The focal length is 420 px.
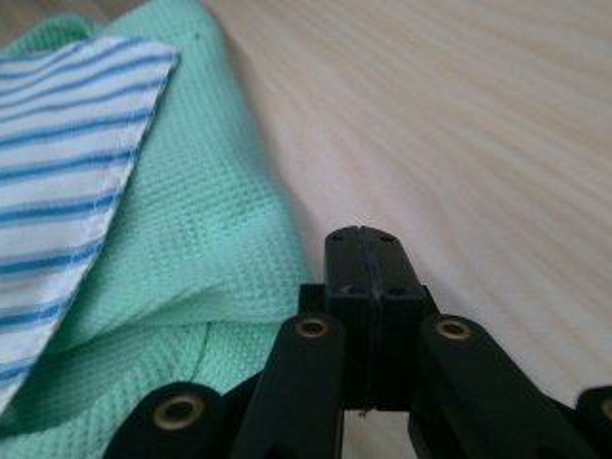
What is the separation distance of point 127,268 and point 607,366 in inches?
5.63

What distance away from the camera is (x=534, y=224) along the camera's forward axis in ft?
0.433

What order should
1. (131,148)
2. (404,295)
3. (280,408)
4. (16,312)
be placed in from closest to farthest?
(280,408) → (404,295) → (16,312) → (131,148)

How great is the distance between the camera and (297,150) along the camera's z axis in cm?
15.6

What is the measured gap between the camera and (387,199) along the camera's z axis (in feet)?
0.467

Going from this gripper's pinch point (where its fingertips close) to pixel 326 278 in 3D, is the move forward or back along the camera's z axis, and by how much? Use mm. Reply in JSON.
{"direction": "back", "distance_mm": 32}

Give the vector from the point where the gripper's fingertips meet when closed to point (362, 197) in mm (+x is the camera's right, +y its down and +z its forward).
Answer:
(8, -17, 32)

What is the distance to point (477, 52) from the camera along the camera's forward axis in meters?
0.169

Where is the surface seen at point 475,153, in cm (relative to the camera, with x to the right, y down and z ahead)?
(6.1, -2.7, 14.6)

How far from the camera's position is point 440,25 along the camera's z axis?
0.178m

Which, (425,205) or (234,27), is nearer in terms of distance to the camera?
(425,205)

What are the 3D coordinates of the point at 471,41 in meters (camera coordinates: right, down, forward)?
(0.069, -0.079, 0.171)

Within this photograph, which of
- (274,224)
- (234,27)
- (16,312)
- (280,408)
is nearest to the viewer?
(280,408)

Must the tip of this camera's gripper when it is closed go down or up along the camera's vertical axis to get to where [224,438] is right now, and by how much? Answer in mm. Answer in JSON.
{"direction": "down", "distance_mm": 21}

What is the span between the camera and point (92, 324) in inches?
4.97

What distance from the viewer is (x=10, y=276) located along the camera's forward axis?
135mm

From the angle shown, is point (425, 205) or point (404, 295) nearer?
point (404, 295)

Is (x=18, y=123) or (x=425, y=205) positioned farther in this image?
(x=18, y=123)

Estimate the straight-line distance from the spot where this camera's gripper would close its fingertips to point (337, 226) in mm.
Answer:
29

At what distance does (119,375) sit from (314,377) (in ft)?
0.244

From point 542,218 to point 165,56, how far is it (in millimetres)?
153

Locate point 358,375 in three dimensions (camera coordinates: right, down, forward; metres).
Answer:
(0.009, 0.026, 0.074)

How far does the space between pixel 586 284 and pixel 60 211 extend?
0.563 feet

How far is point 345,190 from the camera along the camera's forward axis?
0.146 metres

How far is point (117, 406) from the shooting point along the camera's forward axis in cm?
9.4

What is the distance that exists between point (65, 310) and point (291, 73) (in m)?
0.122

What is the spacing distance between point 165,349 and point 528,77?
6.33 inches
